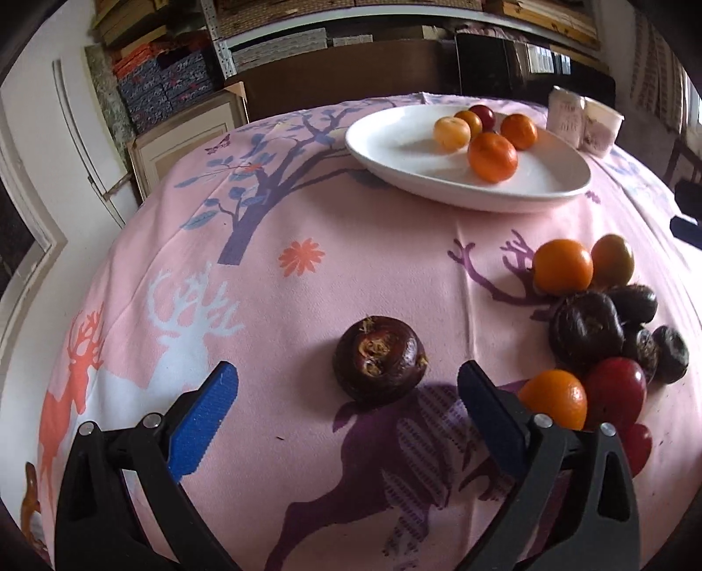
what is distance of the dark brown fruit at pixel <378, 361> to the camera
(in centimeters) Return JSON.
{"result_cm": 10.5}

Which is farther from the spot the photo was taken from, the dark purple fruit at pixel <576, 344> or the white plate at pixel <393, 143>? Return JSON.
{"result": "white plate"}

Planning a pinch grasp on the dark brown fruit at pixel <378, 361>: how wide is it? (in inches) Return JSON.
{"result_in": 1.5}

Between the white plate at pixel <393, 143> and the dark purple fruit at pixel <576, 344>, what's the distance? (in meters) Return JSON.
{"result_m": 0.262}

